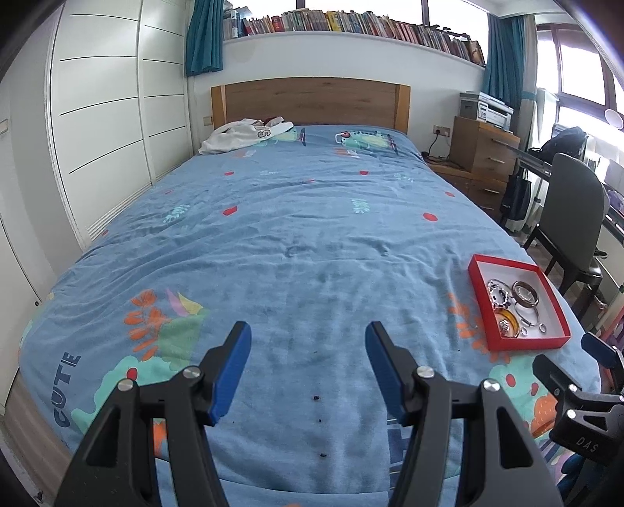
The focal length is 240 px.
Tell me the distance from the viewpoint to the shallow red box at (477,288). Give it in centimeters. No need to be exact. Number only.
36
How far do you reckon the bed at (295,219) is from the wooden headboard at (310,102)? Give it in centimeters. No need to be exact. Number only.
147
For this image, determine the depth of the wooden headboard at (310,102). Give it in centimeters. No need to be exact. Number only.
152
